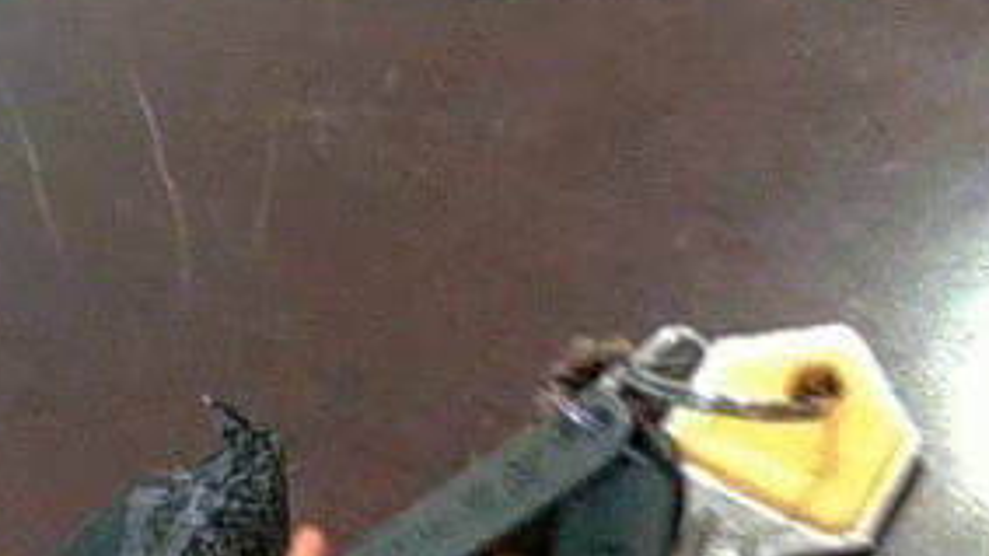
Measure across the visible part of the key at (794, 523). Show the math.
Physical size ~ 1.8 cm
Edge pixels: (685, 517), (883, 528)
Size in pixels = sqrt((883 - 685)**2 + (528 - 517)**2) = 198 px
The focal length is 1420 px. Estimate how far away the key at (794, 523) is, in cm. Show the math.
Depth = focal length * physical size / size in pixels = 1420 * 1.8 / 198 = 12.9 cm
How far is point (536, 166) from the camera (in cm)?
17.0
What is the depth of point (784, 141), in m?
0.159
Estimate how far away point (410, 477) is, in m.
0.152
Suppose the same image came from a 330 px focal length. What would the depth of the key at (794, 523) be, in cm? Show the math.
Depth = focal length * physical size / size in pixels = 330 * 1.8 / 198 = 3.0 cm
